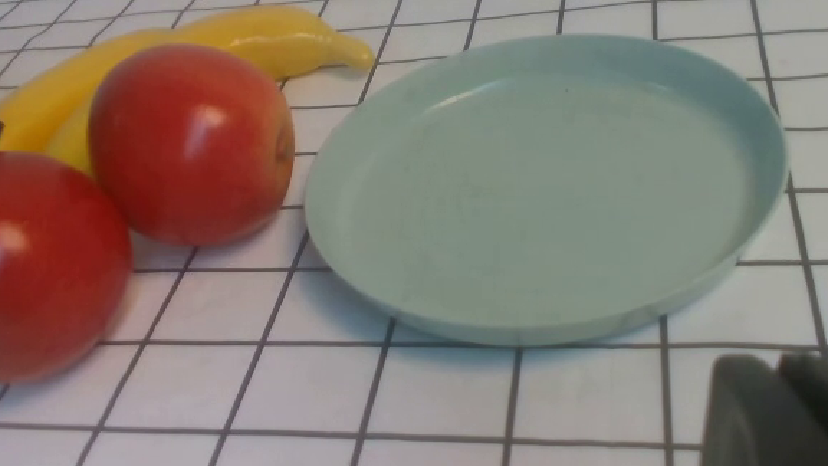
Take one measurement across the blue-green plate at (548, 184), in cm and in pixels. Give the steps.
True size: about 18.8 cm
Opposite edges: (307, 216), (787, 165)
Apparent size = sqrt((787 - 307)^2 + (216 - 165)^2) = 483 px
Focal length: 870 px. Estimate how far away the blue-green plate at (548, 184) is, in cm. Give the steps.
Distance = focal length * true size / apparent size = 870 * 18.8 / 483 = 33.9 cm
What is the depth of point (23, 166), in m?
0.312
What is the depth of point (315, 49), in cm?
46.2
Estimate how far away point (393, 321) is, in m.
0.328
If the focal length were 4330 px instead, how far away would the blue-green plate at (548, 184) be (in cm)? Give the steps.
Distance = focal length * true size / apparent size = 4330 * 18.8 / 483 = 168.5 cm
